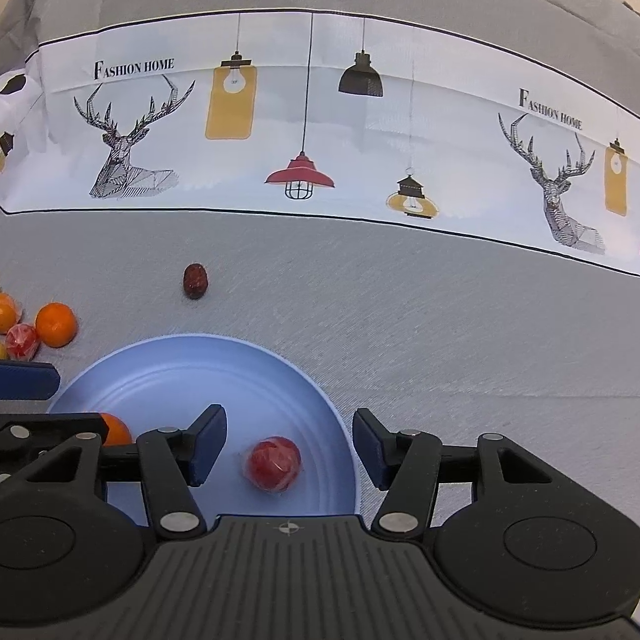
What's the as-the-crow-flies distance from the dark red date at (195, 281) to the light blue plate at (194, 372)?
A. 4.4 cm
B. 8.8 cm
B.
How far from the wrapped red fruit at (274, 463) is the orange at (117, 431)?
A. 20.5 cm
B. 98.3 cm
C. 9.3 cm
D. 44.9 cm
C.
Please report the distance between the lens and the light blue plate at (194, 372).
A. 124.2 cm
B. 72.8 cm
C. 42.7 cm
D. 25.0 cm
D.
What's the distance to the wrapped red fruit at (274, 463) from the camera position?
A. 42.9 cm
B. 19.5 cm
B.
Does the width of the wrapped red fruit at (274, 463) exceed 6.6 cm?
A. No
B. Yes
A.
